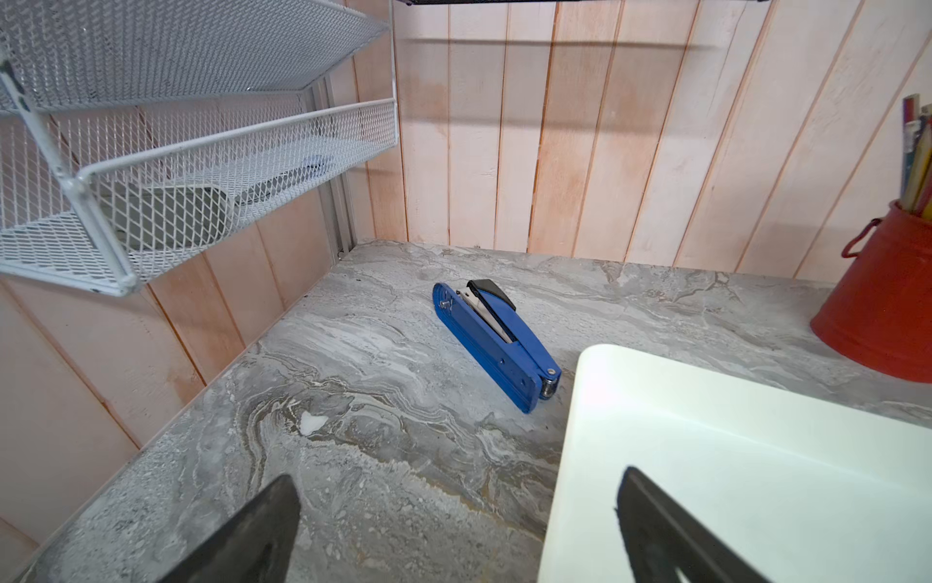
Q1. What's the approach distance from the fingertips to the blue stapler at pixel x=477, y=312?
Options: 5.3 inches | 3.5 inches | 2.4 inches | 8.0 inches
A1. 8.0 inches

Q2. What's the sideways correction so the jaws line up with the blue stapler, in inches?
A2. 0.7 inches to the right

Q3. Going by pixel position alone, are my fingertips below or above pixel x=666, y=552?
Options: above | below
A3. above

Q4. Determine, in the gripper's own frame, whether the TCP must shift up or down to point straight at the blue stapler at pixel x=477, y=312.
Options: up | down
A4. down

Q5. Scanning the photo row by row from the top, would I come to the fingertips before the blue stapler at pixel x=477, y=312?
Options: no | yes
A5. no

